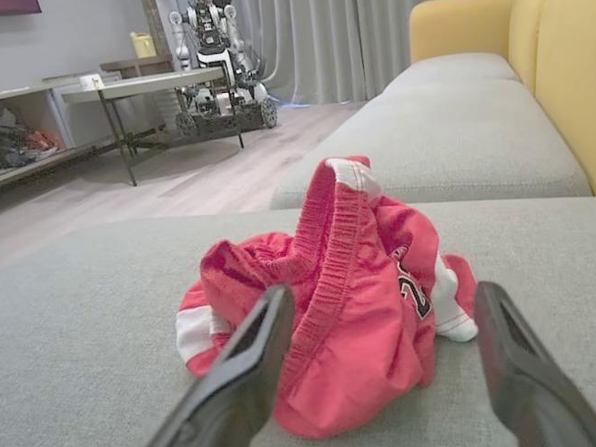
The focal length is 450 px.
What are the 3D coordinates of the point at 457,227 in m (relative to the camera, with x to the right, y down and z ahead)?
(0.162, 0.004, 0.441)

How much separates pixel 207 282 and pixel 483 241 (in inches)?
10.09

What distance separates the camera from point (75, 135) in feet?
8.555

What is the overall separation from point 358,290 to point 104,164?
289.7 cm

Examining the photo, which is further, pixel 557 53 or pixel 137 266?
pixel 557 53

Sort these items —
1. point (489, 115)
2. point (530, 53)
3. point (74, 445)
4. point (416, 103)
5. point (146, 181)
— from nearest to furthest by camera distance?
point (74, 445) → point (489, 115) → point (416, 103) → point (530, 53) → point (146, 181)

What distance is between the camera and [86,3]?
10.200ft

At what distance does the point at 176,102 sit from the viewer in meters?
3.419

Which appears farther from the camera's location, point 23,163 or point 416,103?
point 23,163

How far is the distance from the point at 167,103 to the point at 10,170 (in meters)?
1.367

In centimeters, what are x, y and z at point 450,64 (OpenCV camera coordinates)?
(73.3, -76.6, 208.0)

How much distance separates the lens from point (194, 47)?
3.016 meters

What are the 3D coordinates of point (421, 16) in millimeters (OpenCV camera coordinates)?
(740, -1238, 2615)

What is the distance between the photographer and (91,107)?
2702 millimetres

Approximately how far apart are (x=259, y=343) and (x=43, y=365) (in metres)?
0.355

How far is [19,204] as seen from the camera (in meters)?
2.378

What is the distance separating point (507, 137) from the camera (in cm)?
79.4

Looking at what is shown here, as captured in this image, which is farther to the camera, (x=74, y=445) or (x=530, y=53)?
(x=530, y=53)

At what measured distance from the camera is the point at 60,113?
253.4cm

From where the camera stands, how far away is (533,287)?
0.323m

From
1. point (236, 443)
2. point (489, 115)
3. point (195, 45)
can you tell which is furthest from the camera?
point (195, 45)

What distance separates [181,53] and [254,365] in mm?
3158

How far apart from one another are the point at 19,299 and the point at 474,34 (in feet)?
8.645
